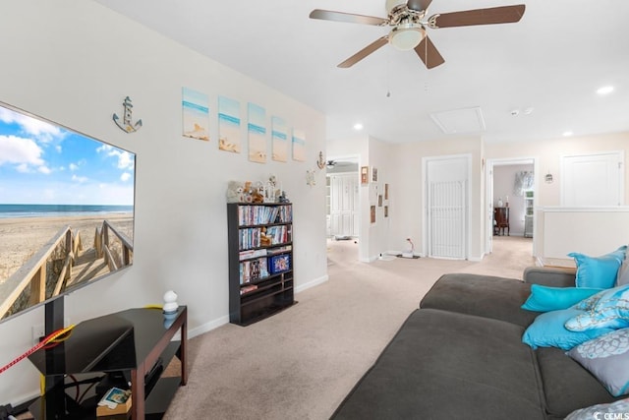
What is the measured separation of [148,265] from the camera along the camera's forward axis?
2291 millimetres

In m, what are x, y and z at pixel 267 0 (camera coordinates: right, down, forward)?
(-0.32, -1.46, 2.02)

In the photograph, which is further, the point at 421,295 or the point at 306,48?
the point at 421,295

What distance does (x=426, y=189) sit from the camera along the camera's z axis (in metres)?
6.49

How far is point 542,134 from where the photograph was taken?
5.70 meters

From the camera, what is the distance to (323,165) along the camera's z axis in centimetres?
445

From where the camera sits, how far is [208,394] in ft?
5.99

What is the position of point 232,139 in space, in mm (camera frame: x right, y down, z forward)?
(-849, -732, 3006)

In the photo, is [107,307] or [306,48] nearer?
[107,307]

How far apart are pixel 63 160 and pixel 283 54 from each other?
6.73 feet

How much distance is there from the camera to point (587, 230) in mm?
4312

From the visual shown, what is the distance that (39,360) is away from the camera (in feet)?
4.04

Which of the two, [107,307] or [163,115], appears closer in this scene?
[107,307]

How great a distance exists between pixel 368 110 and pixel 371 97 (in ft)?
1.71

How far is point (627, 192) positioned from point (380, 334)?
249 inches

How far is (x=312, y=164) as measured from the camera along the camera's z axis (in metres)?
4.23

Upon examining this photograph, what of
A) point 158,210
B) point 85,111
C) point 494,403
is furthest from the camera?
point 158,210

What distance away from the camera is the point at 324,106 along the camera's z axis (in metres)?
4.12

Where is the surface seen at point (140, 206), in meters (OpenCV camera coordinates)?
(-1.33, -0.03, 2.22)

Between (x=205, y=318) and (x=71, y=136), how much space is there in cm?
197

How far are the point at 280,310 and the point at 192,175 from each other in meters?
1.72

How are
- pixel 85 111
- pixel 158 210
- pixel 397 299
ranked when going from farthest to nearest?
pixel 397 299 → pixel 158 210 → pixel 85 111

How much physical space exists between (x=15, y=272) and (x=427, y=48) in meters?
2.57
